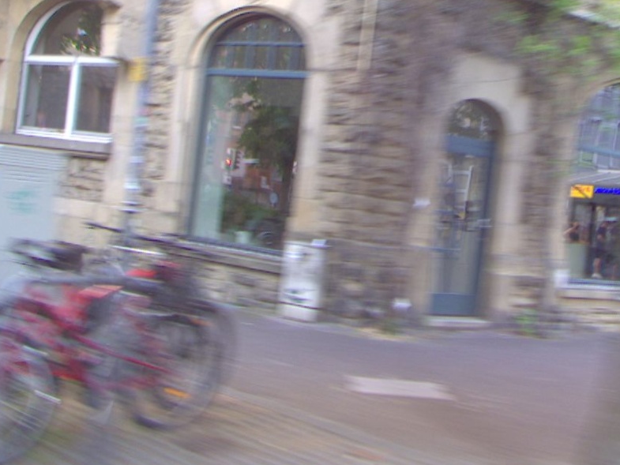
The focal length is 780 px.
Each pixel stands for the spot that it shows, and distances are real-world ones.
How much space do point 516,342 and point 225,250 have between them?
3694 millimetres

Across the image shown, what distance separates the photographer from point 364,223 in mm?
8642

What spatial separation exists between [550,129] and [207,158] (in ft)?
14.8

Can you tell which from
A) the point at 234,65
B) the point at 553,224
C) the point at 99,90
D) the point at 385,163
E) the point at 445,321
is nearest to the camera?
the point at 385,163

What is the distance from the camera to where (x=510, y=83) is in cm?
939

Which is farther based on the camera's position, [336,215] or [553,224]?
[553,224]

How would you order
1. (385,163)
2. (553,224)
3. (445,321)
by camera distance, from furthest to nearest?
(553,224), (445,321), (385,163)

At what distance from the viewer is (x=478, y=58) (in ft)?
30.1

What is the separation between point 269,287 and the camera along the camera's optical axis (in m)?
9.20

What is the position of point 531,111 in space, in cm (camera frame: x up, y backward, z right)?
(148, -963, 282)

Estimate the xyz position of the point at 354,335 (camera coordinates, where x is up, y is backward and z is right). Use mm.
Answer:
(-1060, -8333, 487)

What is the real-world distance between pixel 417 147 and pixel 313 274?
178 cm

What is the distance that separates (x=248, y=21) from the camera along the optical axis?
9777 millimetres

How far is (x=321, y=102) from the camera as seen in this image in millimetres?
8940

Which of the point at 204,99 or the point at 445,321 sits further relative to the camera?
the point at 204,99

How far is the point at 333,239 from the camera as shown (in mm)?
8820

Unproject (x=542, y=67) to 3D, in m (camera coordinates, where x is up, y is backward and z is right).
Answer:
(1.99, -9.47, 2.91)

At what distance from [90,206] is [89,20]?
5329mm

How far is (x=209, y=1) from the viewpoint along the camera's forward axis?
389 inches

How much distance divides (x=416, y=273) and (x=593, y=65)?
12.3 feet

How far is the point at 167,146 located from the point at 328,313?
3148 mm

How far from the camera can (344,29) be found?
879 centimetres

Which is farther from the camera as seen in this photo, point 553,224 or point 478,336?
point 553,224
